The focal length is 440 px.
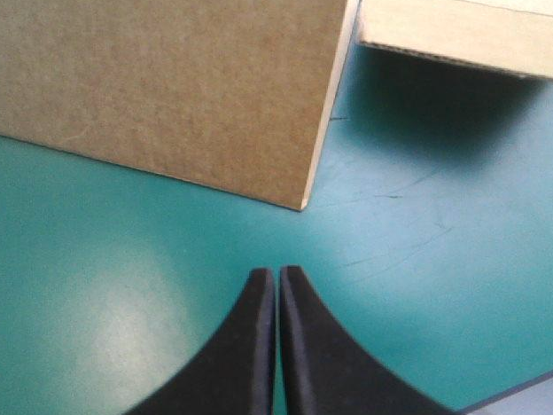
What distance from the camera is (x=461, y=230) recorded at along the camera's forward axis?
18.3 cm

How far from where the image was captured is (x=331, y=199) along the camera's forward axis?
187 mm

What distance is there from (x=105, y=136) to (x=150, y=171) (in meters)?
0.024

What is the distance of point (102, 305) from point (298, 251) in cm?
8.6

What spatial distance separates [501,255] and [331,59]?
11.2 centimetres

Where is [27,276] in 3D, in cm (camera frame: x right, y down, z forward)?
(-10.7, 3.0, 19.2)

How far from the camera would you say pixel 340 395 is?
0.064m

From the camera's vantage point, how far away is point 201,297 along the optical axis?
187 mm

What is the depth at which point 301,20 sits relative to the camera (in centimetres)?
12.0

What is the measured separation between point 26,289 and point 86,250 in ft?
0.100

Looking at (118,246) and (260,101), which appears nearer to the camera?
(260,101)

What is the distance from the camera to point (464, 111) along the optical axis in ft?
0.610

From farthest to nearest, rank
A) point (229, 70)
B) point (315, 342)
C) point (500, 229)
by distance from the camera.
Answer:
1. point (500, 229)
2. point (229, 70)
3. point (315, 342)

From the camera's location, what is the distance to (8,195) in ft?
0.644

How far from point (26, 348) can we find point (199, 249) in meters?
0.084

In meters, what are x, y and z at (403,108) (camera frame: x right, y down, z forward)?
(0.055, -0.043, 0.187)

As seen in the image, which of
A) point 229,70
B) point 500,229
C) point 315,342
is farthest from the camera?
point 500,229

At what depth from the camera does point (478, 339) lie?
0.590 feet

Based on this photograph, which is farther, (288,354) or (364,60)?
(364,60)

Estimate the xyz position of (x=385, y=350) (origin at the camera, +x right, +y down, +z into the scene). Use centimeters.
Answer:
(4.4, 5.7, 18.1)

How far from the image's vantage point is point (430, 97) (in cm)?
18.7

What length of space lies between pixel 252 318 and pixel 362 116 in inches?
4.88

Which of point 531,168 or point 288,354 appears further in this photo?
point 531,168
